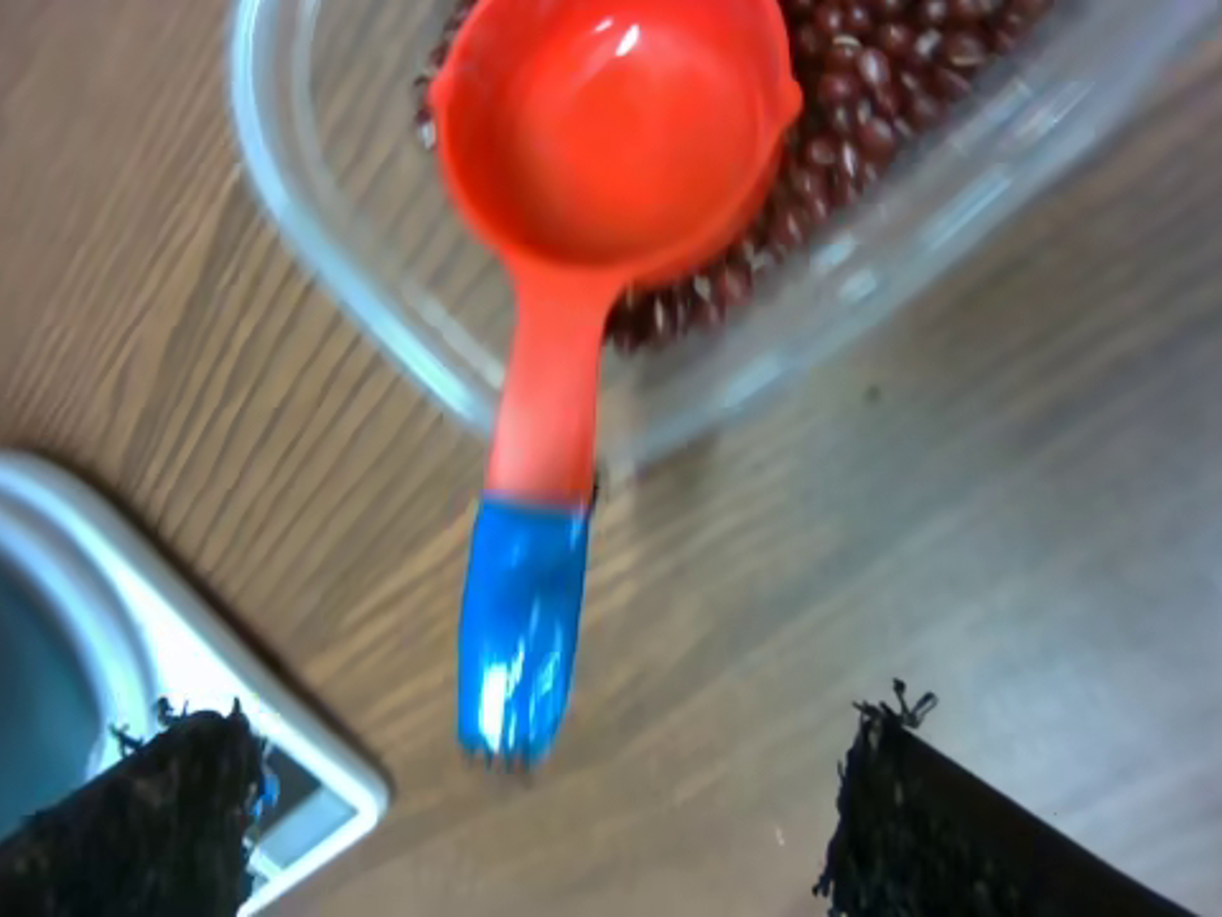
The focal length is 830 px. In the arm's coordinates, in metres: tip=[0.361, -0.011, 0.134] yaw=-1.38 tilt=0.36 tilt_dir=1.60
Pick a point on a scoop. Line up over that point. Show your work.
Scoop: pixel (619, 103)
Spot straight below the gripper: (744, 408)
Gap right in the picture ≈ -0.025 m
Gap up in the picture ≈ 0.073 m
Picture right, in the arm's axes = (cos(yaw), sin(yaw)) = (cos(-1.38), sin(-1.38)) = (0.190, -0.982)
Picture up, in the arm's axes = (-sin(yaw), cos(yaw)) = (0.982, 0.190)
Move = gap right * picture right + gap up * picture up = -0.025 * (0.190, -0.982) + 0.073 * (0.982, 0.190) = (0.067, 0.038) m
Target = tip + move = (0.361, -0.011) + (0.067, 0.038) = (0.428, 0.027) m
Distance to move = sqrt(0.067^2 + 0.038^2) = 0.077 m
Lined up before the move (within 0.02 m)? 0.077 >= 0.02, so no
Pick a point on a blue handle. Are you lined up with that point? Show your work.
Blue handle: pixel (528, 551)
Spot straight below the gripper: (744, 408)
Gap right in the picture ≈ -0.025 m
Gap up in the picture ≈ -0.004 m
Picture right, in the arm's axes = (cos(yaw), sin(yaw)) = (cos(-1.38), sin(-1.38)) = (0.190, -0.982)
Picture up, in the arm's axes = (-sin(yaw), cos(yaw)) = (0.982, 0.190)
Move = gap right * picture right + gap up * picture up = -0.025 * (0.190, -0.982) + (-0.004) * (0.982, 0.190) = (-0.009, 0.024) m
Target = tip + move = (0.361, -0.011) + (-0.009, 0.024) = (0.352, 0.013) m
Distance to move = sqrt((-0.009)^2 + 0.024^2) = 0.026 m
Lined up (within 0.02 m)? 0.026 >= 0.02, so no
